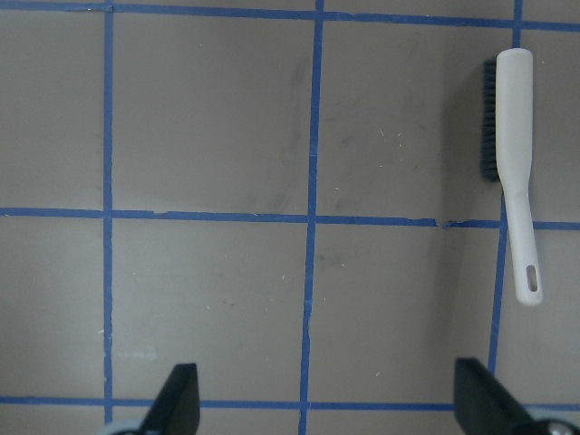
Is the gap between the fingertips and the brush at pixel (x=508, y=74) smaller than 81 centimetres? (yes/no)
yes
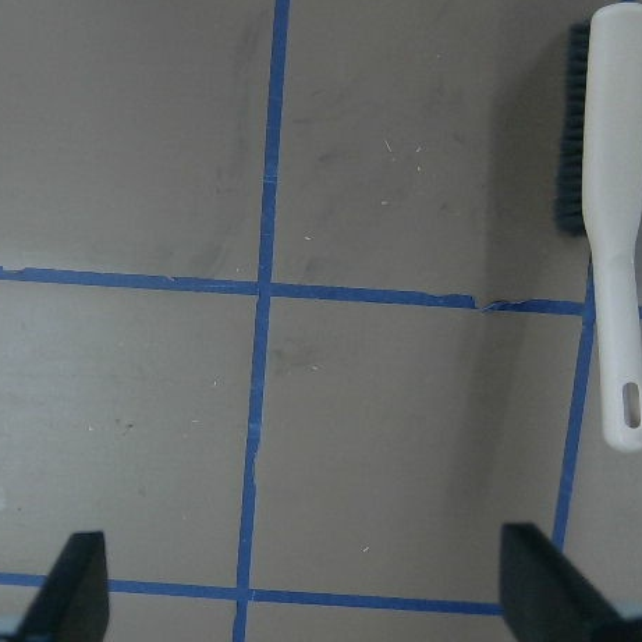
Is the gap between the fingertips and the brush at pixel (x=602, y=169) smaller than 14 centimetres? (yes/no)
no
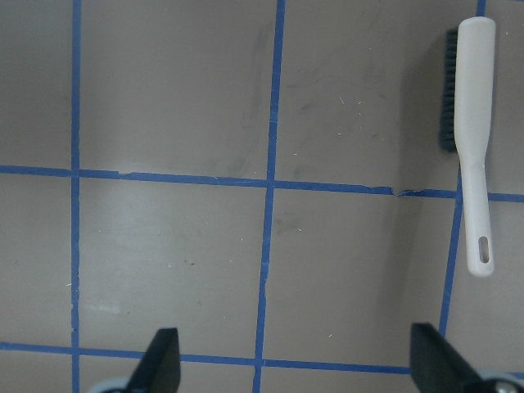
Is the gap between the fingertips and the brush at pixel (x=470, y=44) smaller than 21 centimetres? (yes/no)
no
